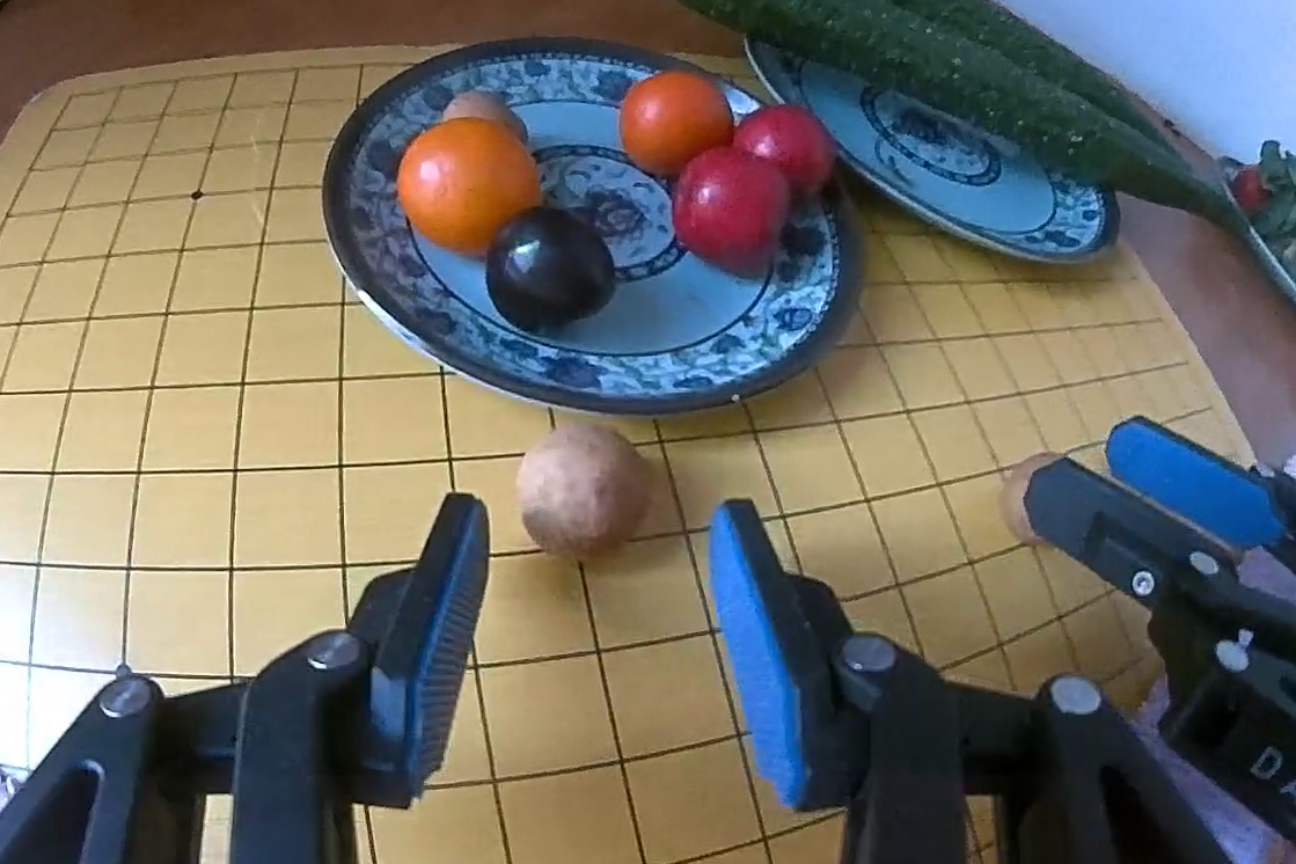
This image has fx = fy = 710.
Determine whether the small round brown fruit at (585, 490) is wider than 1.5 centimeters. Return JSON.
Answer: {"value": true}
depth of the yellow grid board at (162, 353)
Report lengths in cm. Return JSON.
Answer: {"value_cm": 14.9}
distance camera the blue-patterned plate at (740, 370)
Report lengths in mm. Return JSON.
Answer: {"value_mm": 162}
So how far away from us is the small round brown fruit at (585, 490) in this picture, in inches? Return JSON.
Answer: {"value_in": 4.9}
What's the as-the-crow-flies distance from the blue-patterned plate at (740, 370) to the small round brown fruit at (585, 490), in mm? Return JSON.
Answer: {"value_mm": 55}
